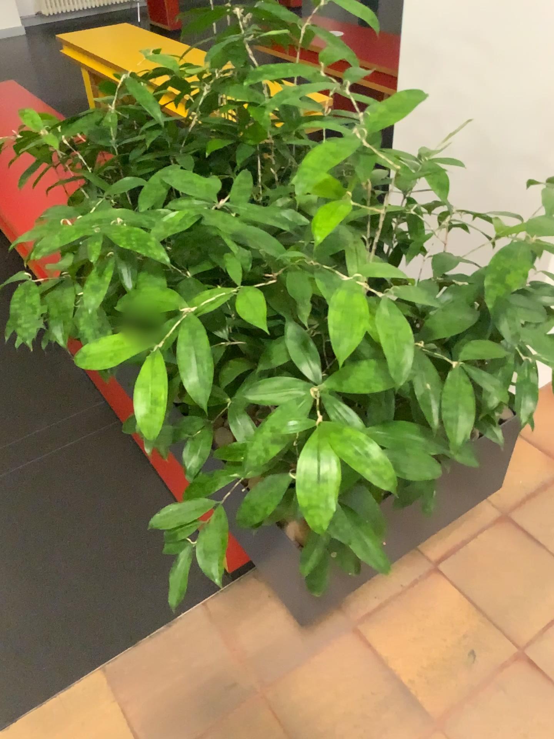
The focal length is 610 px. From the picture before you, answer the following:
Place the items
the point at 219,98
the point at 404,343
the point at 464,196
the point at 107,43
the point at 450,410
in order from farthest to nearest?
the point at 107,43 > the point at 464,196 > the point at 219,98 > the point at 450,410 > the point at 404,343

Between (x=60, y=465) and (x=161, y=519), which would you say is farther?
(x=60, y=465)

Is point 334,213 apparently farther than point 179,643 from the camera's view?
No

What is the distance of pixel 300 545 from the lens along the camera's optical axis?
871 millimetres

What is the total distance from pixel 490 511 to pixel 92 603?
3.31ft

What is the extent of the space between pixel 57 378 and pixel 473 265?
1.38 metres

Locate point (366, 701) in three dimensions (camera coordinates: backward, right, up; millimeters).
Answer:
(-1232, 183, -685)

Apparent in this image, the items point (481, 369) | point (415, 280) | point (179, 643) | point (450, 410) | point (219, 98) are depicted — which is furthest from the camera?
point (179, 643)

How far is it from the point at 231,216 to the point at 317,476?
0.37 metres

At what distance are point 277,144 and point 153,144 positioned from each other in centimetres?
26

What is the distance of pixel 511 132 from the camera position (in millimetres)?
1460

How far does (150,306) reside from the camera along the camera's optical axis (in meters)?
0.78

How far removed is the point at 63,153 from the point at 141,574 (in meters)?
0.97

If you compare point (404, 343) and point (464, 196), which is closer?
point (404, 343)

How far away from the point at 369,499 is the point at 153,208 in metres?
0.51

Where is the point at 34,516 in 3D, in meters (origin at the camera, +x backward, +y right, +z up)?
(-1.61, -0.64, -0.41)

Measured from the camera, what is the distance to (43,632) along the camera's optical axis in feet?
4.50

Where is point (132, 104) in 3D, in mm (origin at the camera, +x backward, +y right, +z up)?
(-1141, -267, 481)

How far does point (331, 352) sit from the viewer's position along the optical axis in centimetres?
83

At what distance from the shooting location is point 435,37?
1.52m

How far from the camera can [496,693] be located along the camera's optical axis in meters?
1.23

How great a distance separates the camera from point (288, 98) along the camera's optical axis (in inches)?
28.3

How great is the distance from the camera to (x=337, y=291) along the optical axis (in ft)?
2.14
